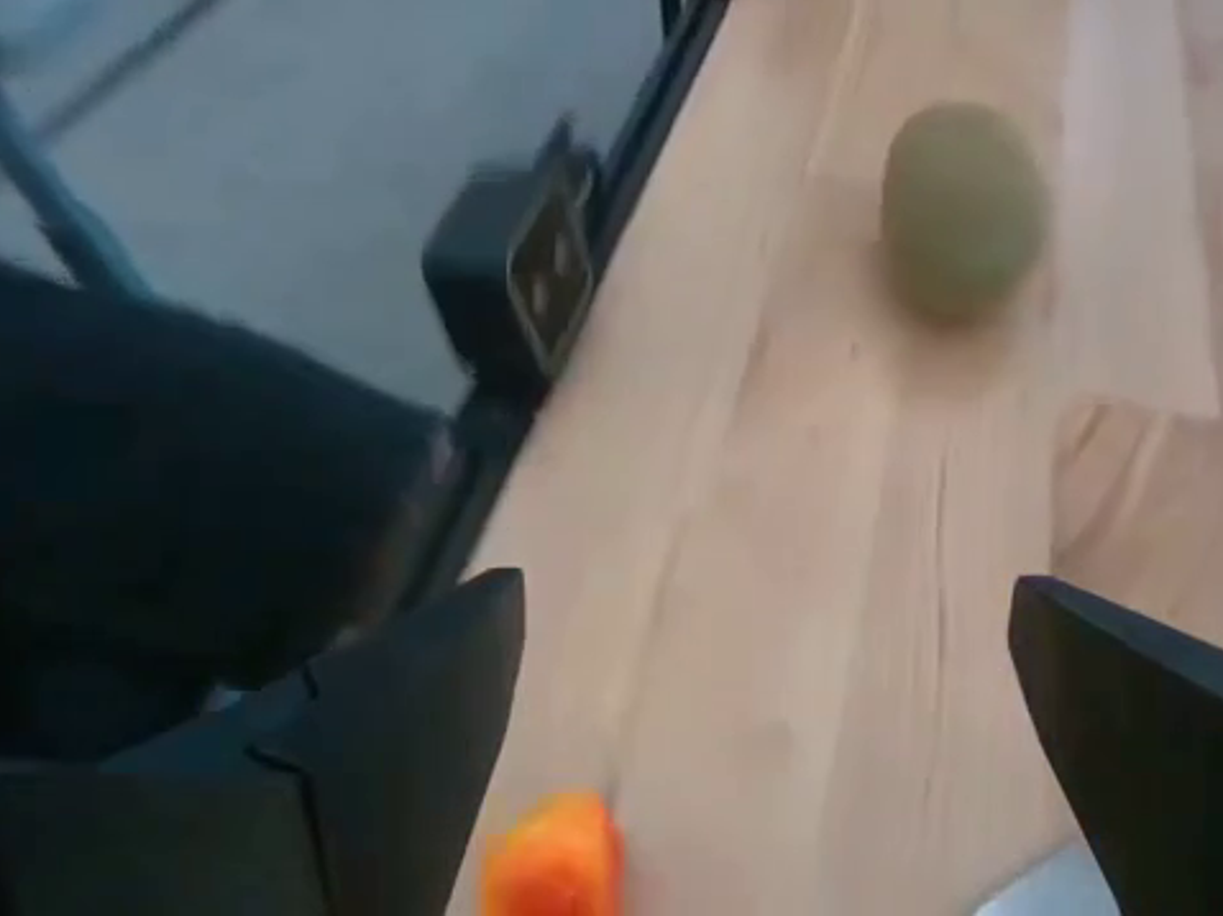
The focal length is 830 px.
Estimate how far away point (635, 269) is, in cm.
28.8
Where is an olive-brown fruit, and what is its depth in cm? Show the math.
Position in the image: (963, 190)
Opposite edges: (964, 103), (964, 318)
Span in the image = 318 - 103 = 215 px
Actual span ≈ 6.6 cm
Depth = focal length · actual span / span in the image = 830 · 6.6 / 215 = 25.5 cm
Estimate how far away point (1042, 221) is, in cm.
24.4
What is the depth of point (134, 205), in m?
1.568
